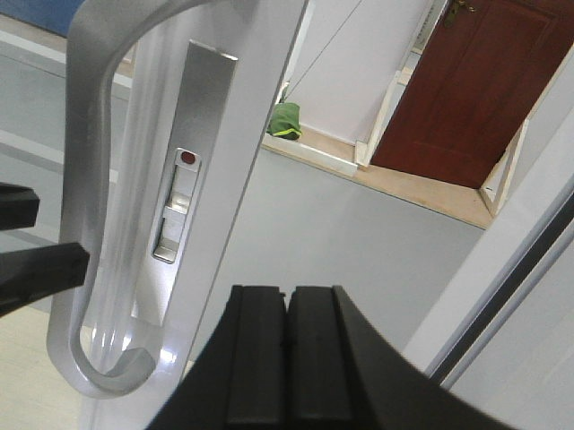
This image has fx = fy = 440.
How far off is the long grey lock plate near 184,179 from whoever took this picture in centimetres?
Approx. 29.0 cm.

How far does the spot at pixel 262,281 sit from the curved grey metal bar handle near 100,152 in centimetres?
Approx. 146.2 cm.

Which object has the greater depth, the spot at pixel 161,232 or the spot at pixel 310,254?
The spot at pixel 310,254.

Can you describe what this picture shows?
A tilted close view shows a pale door edge with a metal lock plate and a curved grey handle, with a reddish-brown door, a small green item and a pale floor beyond, and dark gripper parts in the foreground.

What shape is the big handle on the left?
It is a long bar that curves over at both its top and bottom ends.

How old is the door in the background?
Can't tell from the photo.

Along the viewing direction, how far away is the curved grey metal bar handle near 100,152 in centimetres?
Approx. 23.4 cm.

